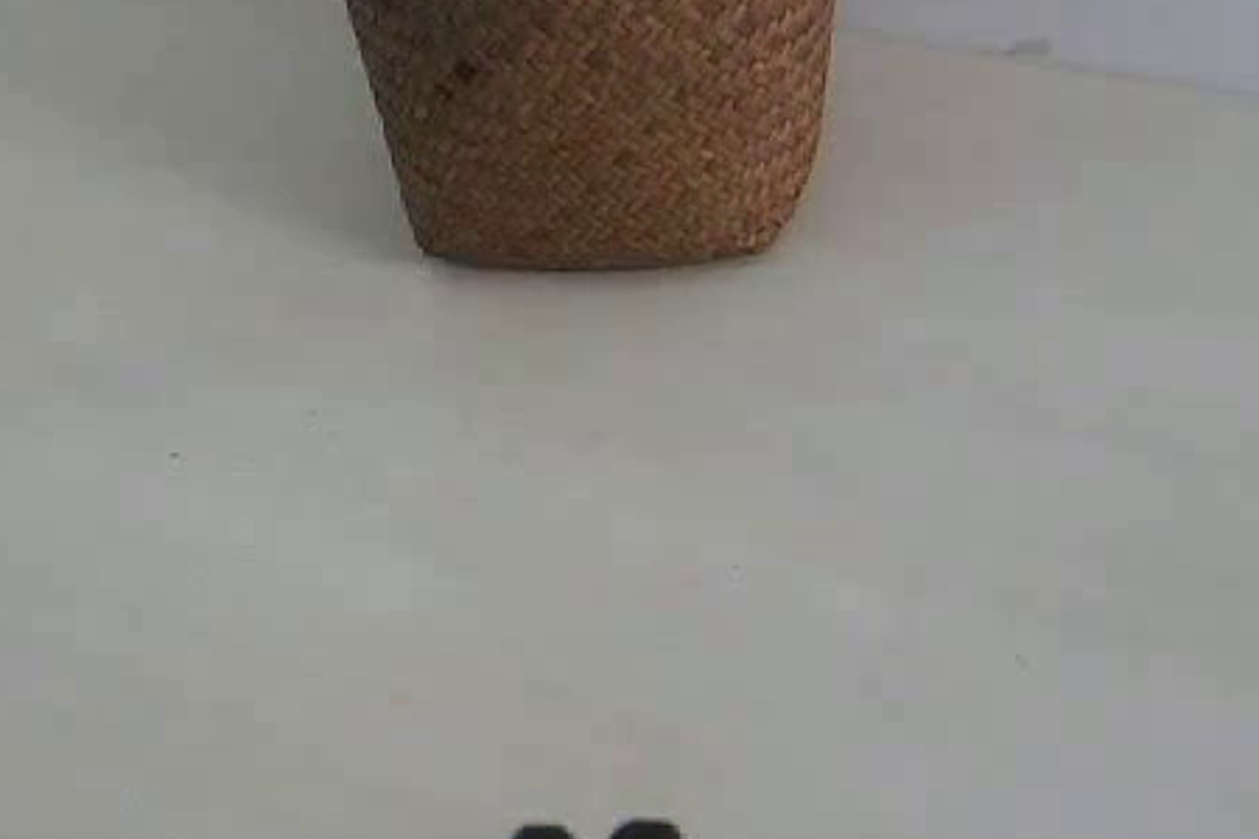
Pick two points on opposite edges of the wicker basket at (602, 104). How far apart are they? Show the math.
True size ≈ 18.1 cm
Edges: (379, 103), (821, 103)
Size in pixels = 821 - 379 = 442 px
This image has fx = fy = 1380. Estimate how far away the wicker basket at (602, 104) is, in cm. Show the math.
Distance from the camera = focal length × true size / size in pixels = 1380 × 18.1 / 442 = 56.5 cm
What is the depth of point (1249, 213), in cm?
58.8
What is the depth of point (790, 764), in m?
0.428
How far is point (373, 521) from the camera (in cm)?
51.6
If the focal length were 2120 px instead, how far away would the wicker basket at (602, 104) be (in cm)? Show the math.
Distance from the camera = focal length × true size / size in pixels = 2120 × 18.1 / 442 = 86.8 cm
